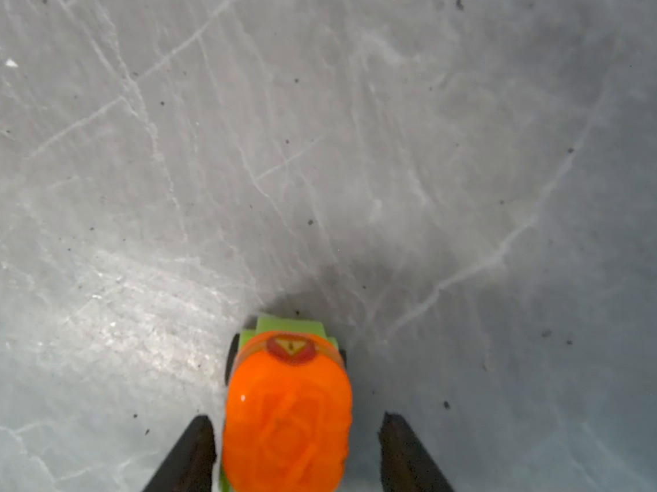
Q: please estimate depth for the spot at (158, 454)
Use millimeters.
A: 114
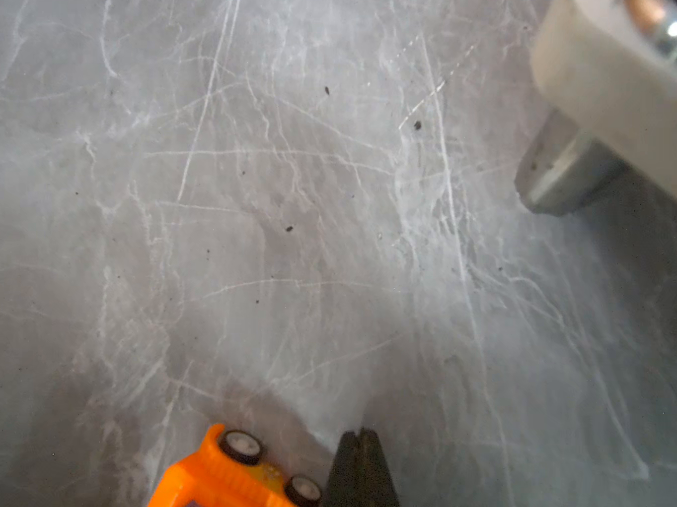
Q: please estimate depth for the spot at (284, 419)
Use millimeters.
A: 108
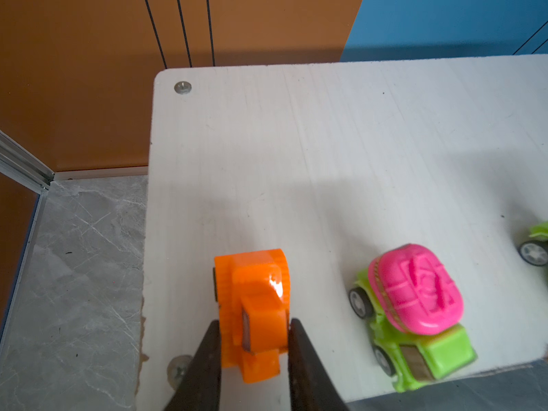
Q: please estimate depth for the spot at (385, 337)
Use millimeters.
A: 103
